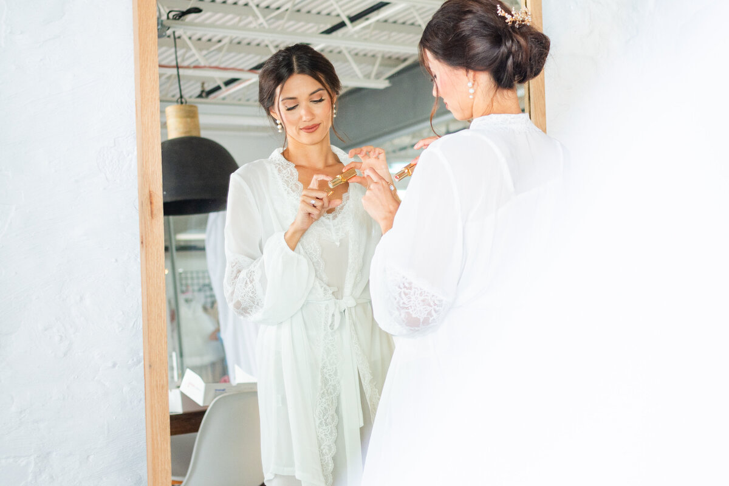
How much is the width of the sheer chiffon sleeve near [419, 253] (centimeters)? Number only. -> 19.3
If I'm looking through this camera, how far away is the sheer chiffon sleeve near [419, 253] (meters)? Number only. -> 2.363
